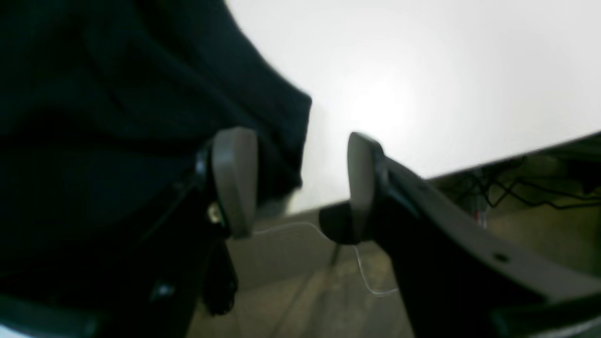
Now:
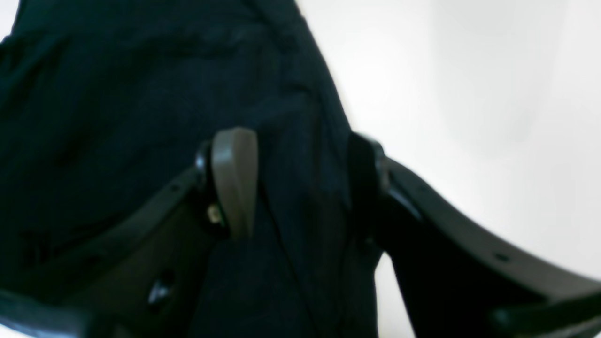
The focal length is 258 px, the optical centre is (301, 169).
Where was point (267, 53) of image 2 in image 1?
out of view
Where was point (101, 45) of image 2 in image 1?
out of view
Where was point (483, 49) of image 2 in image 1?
out of view
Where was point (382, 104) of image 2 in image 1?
out of view
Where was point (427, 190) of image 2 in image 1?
on the gripper
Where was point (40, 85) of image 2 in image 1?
out of view
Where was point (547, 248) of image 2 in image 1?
out of view
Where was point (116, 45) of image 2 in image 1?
out of view
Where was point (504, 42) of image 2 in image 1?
out of view
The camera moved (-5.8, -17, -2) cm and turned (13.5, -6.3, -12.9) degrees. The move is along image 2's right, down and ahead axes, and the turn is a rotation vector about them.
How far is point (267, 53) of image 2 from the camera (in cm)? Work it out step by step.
Match in image 1: out of view, so can't triangulate
Depth ≈ 16.0 cm
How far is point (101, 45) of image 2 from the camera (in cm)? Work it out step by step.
Match in image 1: out of view, so can't triangulate
Depth ≈ 15.2 cm
